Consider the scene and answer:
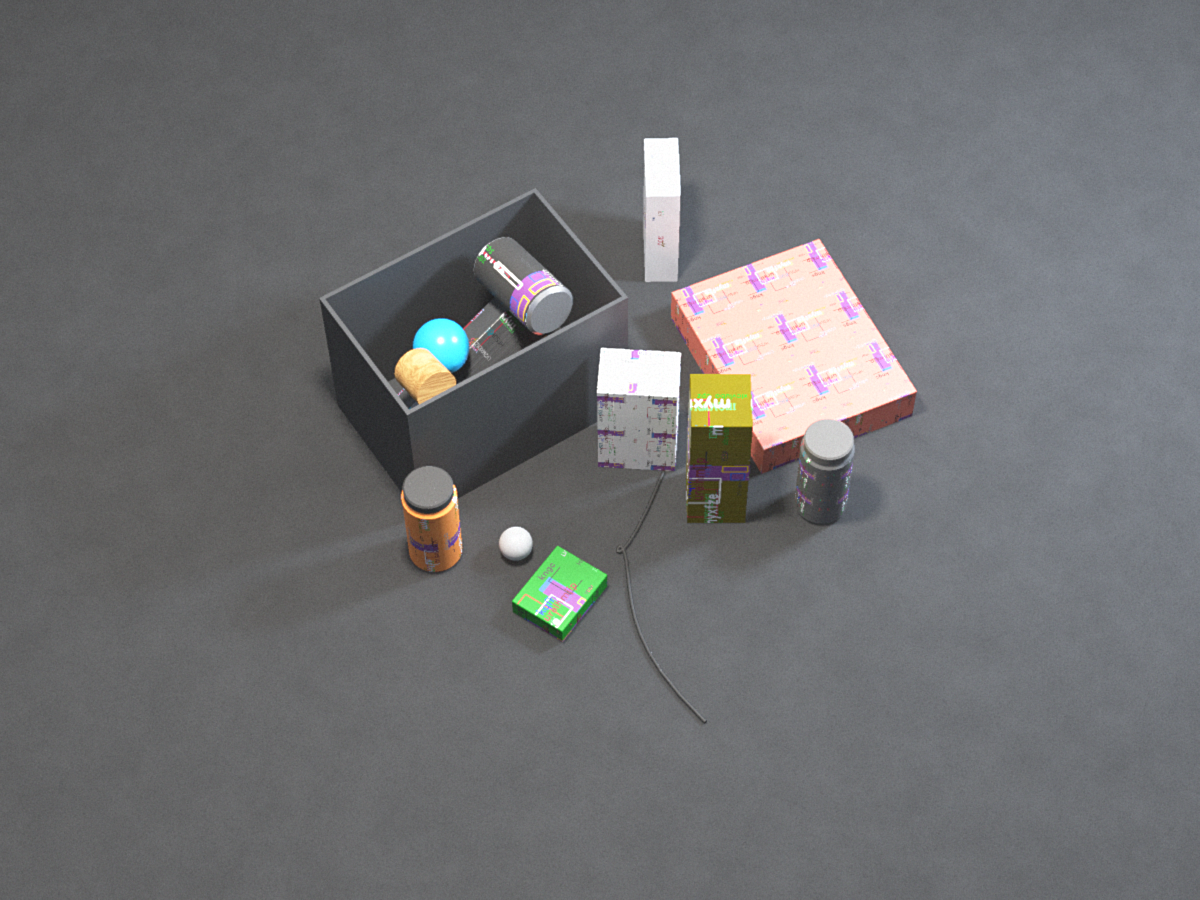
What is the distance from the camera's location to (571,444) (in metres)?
2.925

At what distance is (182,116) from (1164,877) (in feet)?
5.334

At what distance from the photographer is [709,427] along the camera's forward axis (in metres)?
2.691

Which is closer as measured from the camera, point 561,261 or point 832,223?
point 561,261

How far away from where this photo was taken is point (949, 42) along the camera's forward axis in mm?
3295

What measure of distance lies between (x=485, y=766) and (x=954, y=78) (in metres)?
1.208

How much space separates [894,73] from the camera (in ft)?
10.707

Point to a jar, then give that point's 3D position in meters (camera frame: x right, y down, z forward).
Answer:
[431, 519], at (-0.193, 0.080, 2.722)

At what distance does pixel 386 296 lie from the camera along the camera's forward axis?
2843mm

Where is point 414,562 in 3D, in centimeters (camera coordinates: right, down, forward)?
(-22.0, 13.3, 282.2)

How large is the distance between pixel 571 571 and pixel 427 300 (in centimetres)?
38.5

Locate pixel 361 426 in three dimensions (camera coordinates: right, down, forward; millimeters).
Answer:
(-291, -29, 2904)

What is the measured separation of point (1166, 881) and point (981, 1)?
52.31 inches

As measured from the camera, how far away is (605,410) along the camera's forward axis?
2.804 meters

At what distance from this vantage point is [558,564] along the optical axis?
9.181ft

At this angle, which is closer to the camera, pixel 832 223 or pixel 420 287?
pixel 420 287

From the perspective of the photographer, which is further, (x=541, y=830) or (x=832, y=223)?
(x=832, y=223)

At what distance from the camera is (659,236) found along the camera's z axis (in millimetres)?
2988
